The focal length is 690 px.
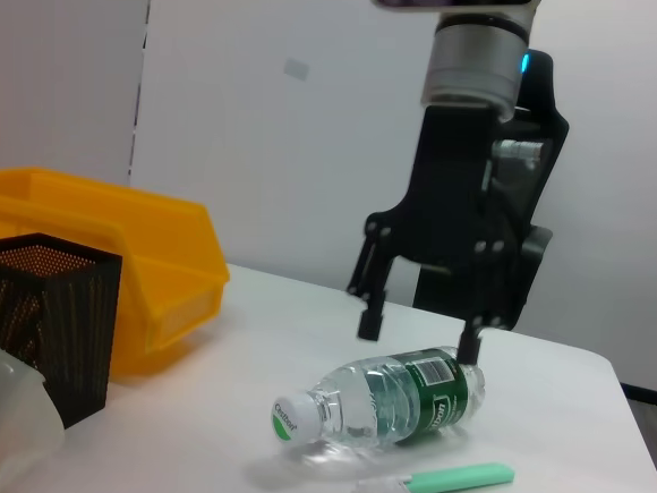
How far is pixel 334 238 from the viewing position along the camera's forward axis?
2.953ft

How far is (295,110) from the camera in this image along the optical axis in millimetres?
872

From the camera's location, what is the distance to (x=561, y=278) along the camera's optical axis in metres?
2.496

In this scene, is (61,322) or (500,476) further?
(500,476)

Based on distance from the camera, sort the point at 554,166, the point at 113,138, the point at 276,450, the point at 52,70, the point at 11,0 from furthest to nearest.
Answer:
1. the point at 554,166
2. the point at 113,138
3. the point at 52,70
4. the point at 11,0
5. the point at 276,450

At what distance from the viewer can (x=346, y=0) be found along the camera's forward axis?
83.9 centimetres

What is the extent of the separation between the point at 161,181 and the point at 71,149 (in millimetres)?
150

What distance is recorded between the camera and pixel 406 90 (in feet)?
2.800

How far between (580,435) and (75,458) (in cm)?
38.9

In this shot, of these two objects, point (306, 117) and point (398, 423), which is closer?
point (398, 423)

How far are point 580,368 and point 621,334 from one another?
6.440ft

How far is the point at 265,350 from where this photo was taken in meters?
0.630

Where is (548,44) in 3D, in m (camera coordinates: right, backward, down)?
(0.721, -2.288, -0.662)

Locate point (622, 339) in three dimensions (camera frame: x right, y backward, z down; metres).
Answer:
(1.054, -2.523, 0.334)

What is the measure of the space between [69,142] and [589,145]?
1983 millimetres

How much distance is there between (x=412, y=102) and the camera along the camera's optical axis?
855 mm

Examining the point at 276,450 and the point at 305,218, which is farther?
the point at 305,218

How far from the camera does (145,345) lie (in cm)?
50.3

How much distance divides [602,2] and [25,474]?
232.5cm

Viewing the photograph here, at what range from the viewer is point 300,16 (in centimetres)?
84.8

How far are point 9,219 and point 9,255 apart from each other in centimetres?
7.3

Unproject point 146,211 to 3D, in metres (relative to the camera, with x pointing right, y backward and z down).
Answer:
(-0.166, -0.626, -0.032)

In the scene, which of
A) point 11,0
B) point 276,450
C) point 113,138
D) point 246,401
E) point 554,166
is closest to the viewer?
point 276,450
